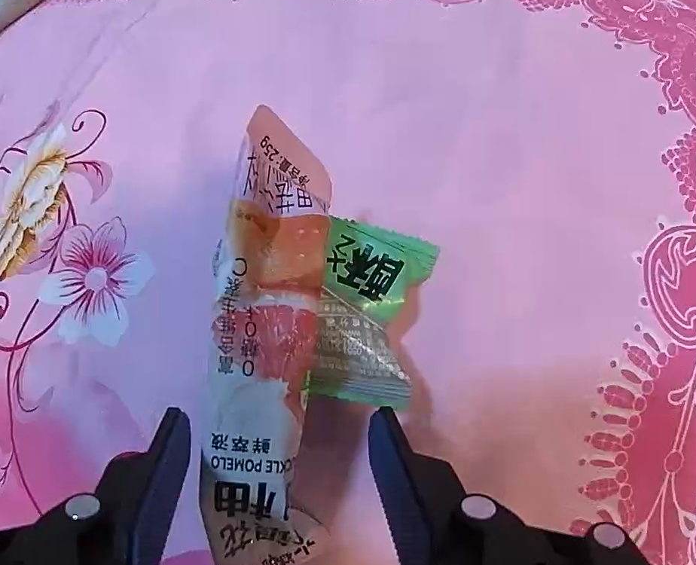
Give the pixel coordinates of the pomelo snack wrapper.
=> (270, 354)
Locate a green candy wrapper and estimate the distance from the camera (mm).
=> (364, 316), 135 mm
